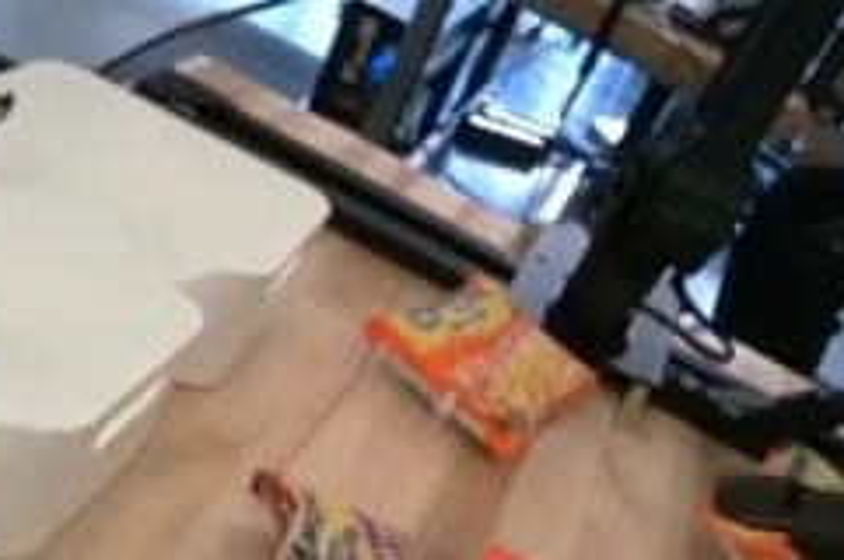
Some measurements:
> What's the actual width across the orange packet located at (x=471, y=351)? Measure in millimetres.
106 millimetres
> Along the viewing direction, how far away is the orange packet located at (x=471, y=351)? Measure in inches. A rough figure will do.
28 inches
